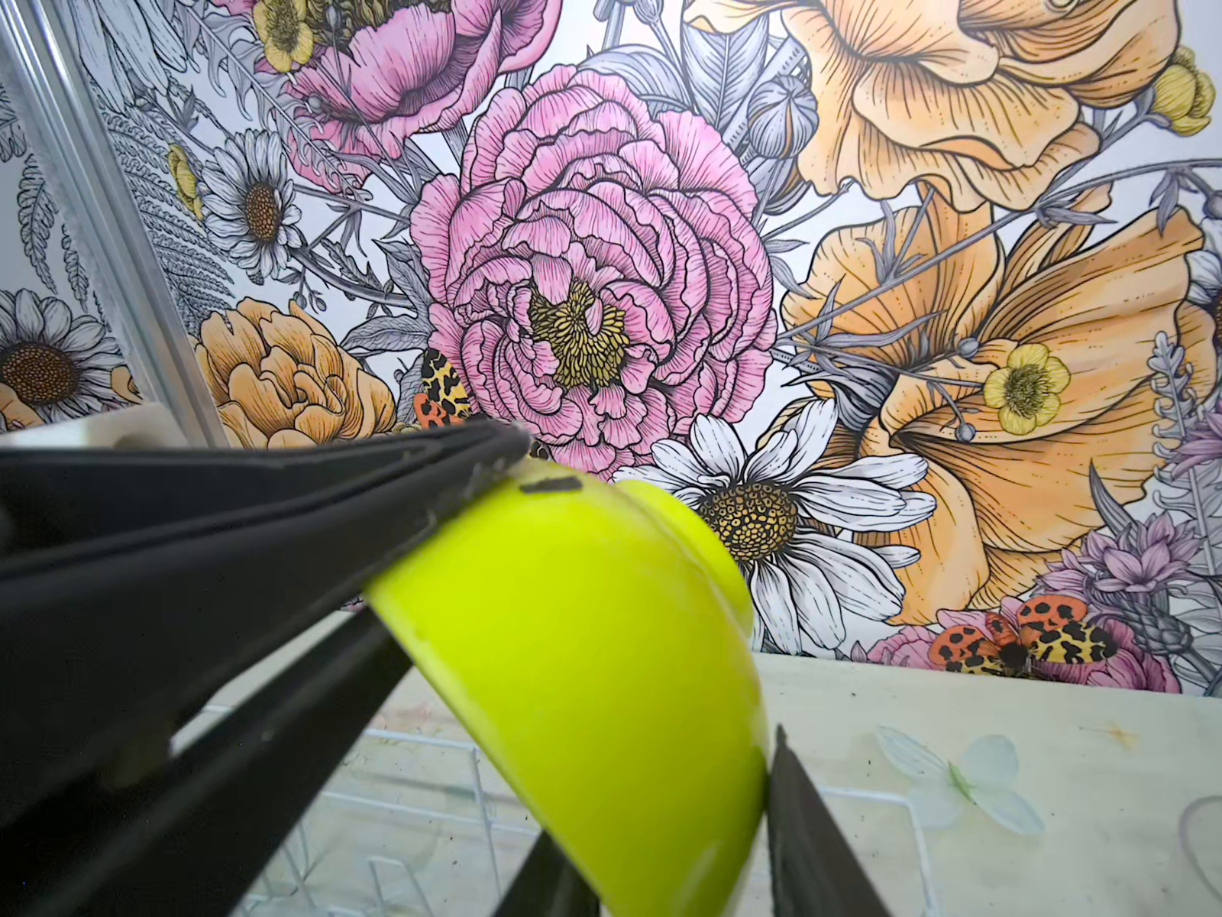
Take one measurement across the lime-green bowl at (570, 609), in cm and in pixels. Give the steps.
Real size ≈ 6.3 cm
Edges: (483, 497), (752, 837)
Size in pixels = √((752 − 483)² + (837 − 497)²) = 434 px
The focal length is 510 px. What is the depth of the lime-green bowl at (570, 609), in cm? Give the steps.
Distance from the camera = focal length × real size ÷ size in pixels = 510 × 6.3 ÷ 434 = 7.4 cm
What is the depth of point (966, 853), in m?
0.338
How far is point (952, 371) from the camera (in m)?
0.412
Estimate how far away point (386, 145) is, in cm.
45.3
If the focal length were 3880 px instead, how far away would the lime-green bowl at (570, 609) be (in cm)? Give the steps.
Distance from the camera = focal length × real size ÷ size in pixels = 3880 × 6.3 ÷ 434 = 56.3 cm
